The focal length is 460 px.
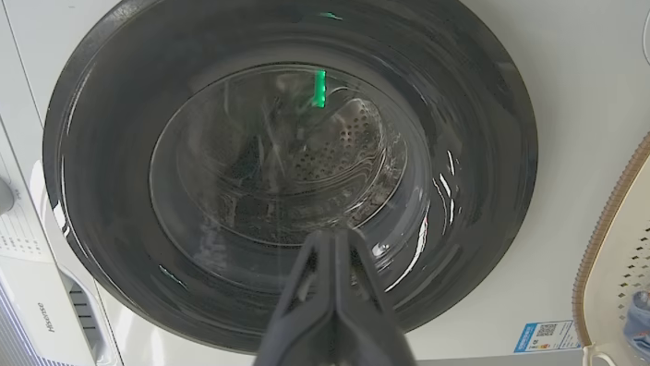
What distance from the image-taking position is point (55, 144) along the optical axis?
1.233 feet

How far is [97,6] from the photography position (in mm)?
352

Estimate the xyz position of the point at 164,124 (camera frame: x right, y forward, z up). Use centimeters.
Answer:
(-14.5, 40.7, 5.3)

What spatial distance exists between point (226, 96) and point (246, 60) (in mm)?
60

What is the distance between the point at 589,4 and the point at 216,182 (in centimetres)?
38.7

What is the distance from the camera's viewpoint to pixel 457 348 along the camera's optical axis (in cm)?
63.8

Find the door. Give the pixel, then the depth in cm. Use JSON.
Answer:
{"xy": [469, 114], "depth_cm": 39.3}

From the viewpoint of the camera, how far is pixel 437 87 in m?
0.386

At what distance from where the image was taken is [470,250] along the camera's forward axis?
1.583 feet

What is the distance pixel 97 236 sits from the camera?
1.466 feet

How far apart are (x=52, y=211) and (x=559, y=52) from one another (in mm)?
520

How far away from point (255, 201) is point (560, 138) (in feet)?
1.069

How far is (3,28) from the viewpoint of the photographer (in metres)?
0.357

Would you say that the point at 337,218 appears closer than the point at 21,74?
No

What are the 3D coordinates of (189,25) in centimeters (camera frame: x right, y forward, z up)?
(-10.0, 32.8, 11.6)

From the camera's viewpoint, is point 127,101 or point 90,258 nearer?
point 127,101

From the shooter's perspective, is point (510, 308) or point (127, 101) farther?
point (510, 308)

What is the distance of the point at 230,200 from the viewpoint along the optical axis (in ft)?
1.638
